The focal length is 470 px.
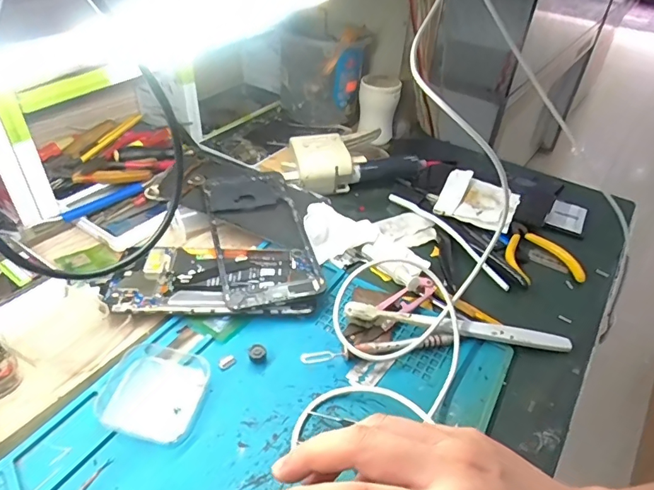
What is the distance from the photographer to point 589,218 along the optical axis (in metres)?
0.531

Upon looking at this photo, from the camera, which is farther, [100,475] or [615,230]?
[615,230]

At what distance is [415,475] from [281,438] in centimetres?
12.2

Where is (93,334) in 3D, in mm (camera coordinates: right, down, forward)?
(-182, 69, 365)

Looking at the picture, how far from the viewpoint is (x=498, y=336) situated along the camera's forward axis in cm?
37.8

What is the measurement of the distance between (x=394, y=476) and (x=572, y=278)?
1.040 feet

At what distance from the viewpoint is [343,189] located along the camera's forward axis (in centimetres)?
54.4

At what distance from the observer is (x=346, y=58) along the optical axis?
23.70 inches

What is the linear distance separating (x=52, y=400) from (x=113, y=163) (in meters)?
0.282

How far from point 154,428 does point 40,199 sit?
0.922ft

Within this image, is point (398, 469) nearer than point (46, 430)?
Yes

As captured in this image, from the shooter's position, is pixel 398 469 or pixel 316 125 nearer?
pixel 398 469

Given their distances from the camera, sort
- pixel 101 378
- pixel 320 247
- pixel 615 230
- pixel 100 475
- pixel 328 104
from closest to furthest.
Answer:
pixel 100 475
pixel 101 378
pixel 320 247
pixel 615 230
pixel 328 104

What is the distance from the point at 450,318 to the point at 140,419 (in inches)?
9.51

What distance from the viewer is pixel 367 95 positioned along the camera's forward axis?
2.036 feet

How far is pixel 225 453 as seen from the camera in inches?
11.98

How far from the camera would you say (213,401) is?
0.331m

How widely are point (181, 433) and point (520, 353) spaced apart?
0.264m

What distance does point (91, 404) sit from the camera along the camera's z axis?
1.051 ft

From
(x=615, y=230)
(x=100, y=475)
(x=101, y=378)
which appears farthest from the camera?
(x=615, y=230)

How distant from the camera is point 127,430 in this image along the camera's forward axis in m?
0.307

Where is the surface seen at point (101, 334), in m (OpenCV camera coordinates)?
(-0.176, 0.070, 0.367)

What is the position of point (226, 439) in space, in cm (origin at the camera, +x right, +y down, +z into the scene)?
(-6.6, 12.9, 31.1)
